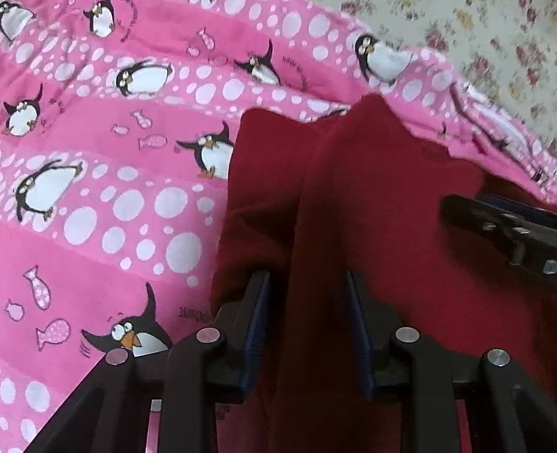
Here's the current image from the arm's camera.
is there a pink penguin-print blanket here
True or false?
true
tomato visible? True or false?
false
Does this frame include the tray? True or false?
false
